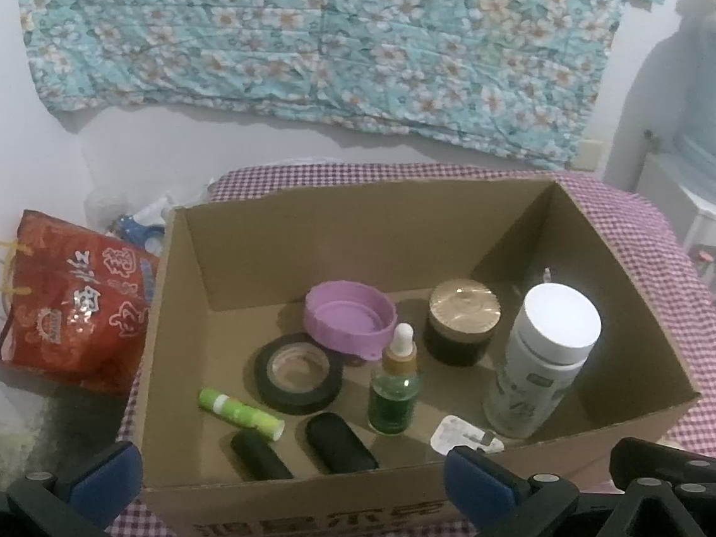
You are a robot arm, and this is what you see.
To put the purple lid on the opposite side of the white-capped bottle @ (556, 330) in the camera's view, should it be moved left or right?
right

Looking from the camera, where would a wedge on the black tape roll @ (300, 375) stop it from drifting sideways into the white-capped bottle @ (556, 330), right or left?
right

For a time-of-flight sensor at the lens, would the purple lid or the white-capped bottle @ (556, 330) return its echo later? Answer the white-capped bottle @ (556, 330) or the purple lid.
the purple lid

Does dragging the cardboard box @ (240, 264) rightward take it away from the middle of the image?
no

